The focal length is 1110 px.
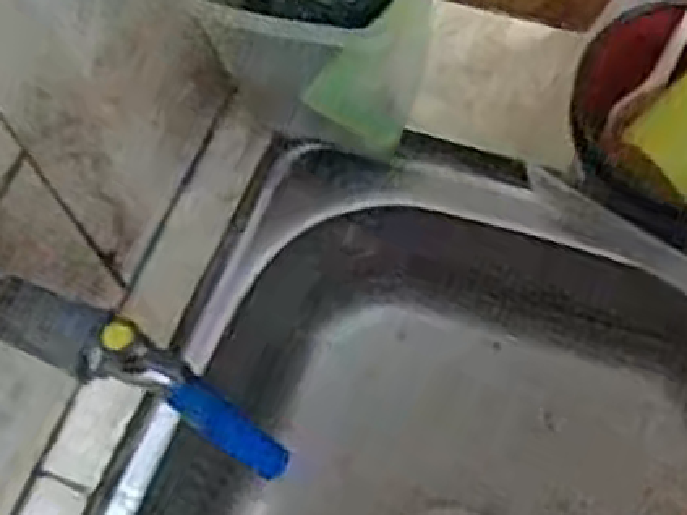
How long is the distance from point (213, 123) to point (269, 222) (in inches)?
3.08

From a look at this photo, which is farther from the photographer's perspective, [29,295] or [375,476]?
[375,476]

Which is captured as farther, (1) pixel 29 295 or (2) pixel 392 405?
(2) pixel 392 405

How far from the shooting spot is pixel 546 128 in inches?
28.85

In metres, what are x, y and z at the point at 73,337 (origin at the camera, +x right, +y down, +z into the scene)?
(-0.116, 0.034, 0.485)

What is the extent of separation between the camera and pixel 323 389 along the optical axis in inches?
31.62

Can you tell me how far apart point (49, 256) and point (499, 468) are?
35.9 cm

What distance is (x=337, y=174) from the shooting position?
0.749 meters

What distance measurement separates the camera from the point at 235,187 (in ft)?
2.451

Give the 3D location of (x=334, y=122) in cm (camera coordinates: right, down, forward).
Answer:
(-0.6, -8.5, 69.1)

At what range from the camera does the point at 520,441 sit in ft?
2.581

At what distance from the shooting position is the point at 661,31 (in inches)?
25.41

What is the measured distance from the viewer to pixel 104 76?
60.1 centimetres

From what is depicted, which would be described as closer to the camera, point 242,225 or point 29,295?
point 29,295

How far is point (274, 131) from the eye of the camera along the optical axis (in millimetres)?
736

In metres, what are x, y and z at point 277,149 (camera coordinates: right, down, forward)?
(-0.044, -0.072, 0.744)

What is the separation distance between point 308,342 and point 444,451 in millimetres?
126

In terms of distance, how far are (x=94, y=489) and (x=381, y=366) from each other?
0.763 ft

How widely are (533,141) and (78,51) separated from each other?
1.014ft

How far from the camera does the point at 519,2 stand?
0.870 metres

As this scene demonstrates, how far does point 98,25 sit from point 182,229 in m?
0.195
